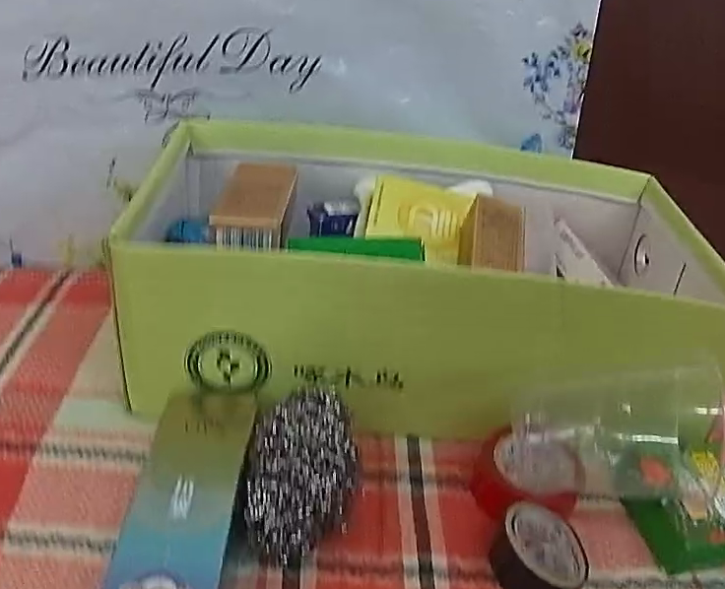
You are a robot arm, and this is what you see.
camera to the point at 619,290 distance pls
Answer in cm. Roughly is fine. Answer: 28
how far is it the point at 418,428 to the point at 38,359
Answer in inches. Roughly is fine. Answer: 7
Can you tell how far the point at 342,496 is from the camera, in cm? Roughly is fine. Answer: 25
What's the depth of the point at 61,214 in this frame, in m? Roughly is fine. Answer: 0.43
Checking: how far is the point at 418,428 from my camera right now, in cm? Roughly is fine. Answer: 32
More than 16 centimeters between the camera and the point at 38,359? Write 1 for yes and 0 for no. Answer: 1
